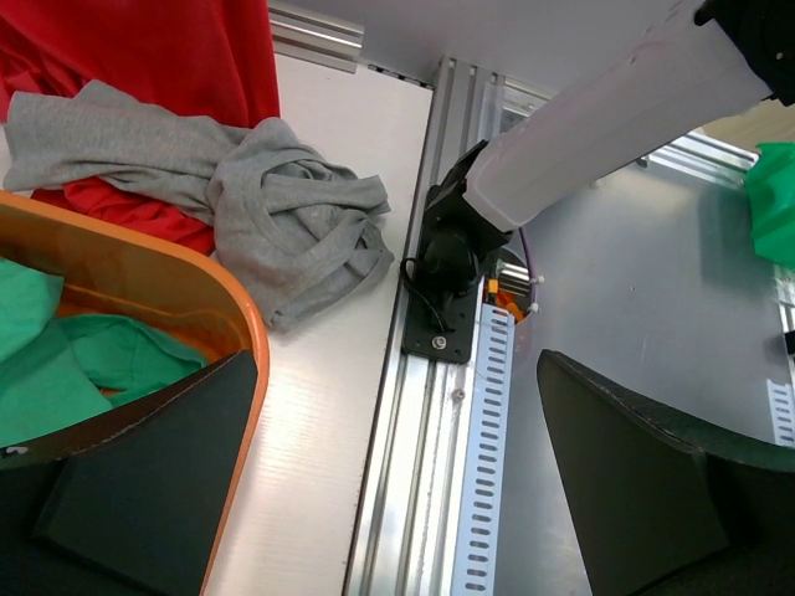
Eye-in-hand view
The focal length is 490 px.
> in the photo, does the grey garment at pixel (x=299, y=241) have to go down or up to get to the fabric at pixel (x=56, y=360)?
Down
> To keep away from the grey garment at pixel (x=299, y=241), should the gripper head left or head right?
Right
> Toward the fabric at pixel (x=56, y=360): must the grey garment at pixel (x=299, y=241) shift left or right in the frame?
Left
